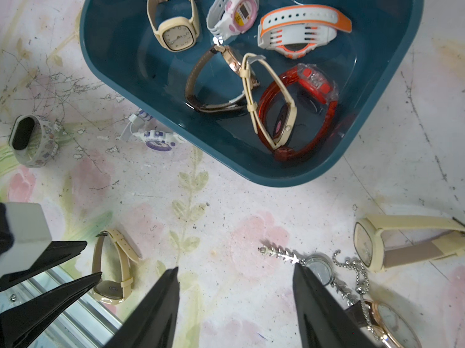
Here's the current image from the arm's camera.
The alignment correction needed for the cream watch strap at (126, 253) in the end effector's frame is 12.4 cm to the left and 10.7 cm down.
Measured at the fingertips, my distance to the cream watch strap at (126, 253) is 19.5 cm.
